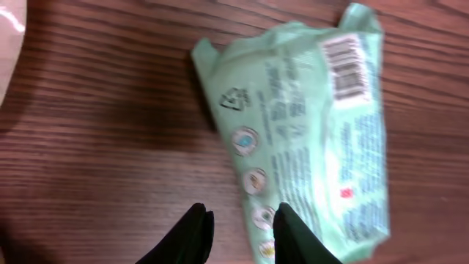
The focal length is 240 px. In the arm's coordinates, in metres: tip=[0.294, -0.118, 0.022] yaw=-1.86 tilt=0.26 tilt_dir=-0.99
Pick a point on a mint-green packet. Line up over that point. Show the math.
Mint-green packet: at (314, 132)
Where the gripper would land: (222, 180)
Error right in the picture ≈ 0.036 m
Error up in the picture ≈ 0.032 m
Picture right, in the arm's axes = (cos(yaw), sin(yaw)) = (cos(-1.86), sin(-1.86)) = (-0.285, -0.958)
Picture up, in the arm's axes = (-sin(yaw), cos(yaw)) = (0.958, -0.285)
Move = error right × picture right + error up × picture up = 0.036 × (-0.285, -0.958) + 0.032 × (0.958, -0.285) = (0.020, -0.044) m
Goal = tip + move = (0.294, -0.118) + (0.020, -0.044) = (0.314, -0.162) m
Length of the move = √(0.020² + (-0.044)²) = 0.048 m
Lined up already (within 0.02 m)? 0.048 ≥ 0.02, so no
